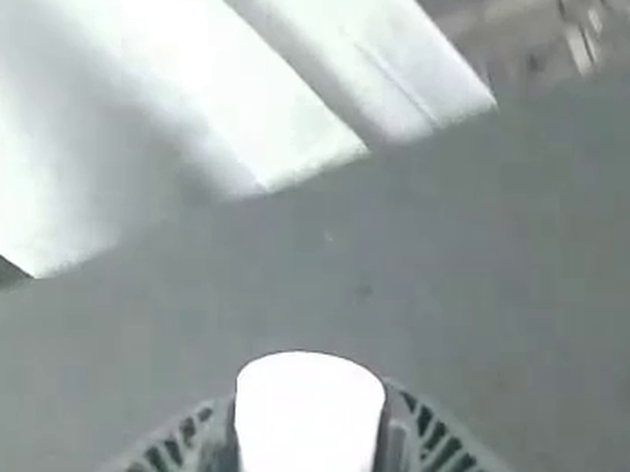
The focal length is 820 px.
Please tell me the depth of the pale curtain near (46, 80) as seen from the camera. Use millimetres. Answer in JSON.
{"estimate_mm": 509}
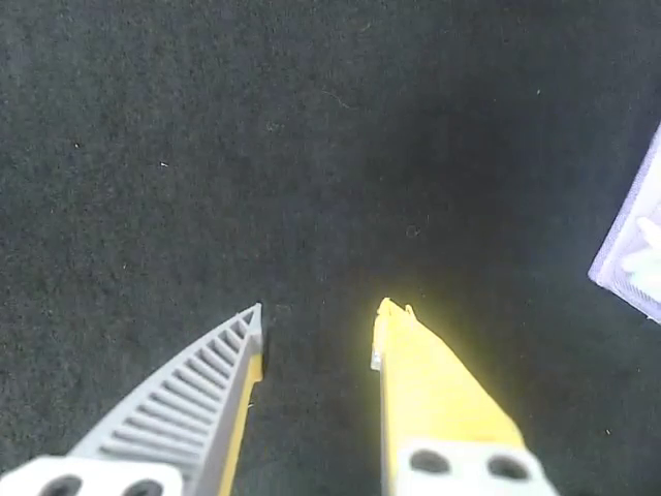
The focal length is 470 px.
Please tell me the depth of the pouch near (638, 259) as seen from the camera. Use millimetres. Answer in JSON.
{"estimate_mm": 280}
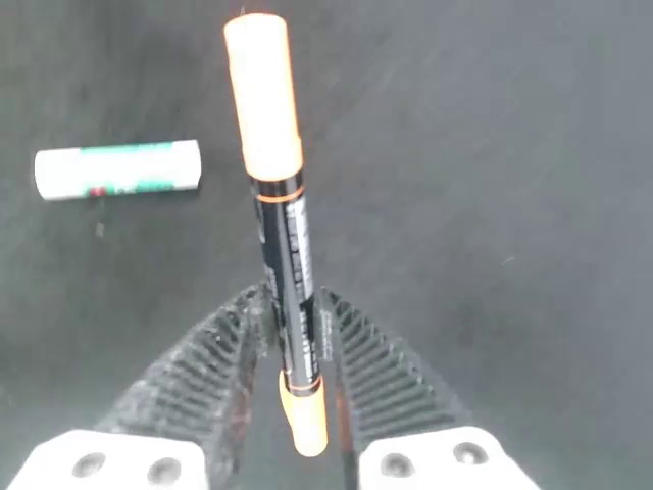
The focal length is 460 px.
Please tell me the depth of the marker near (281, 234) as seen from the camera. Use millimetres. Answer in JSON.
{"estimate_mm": 110}
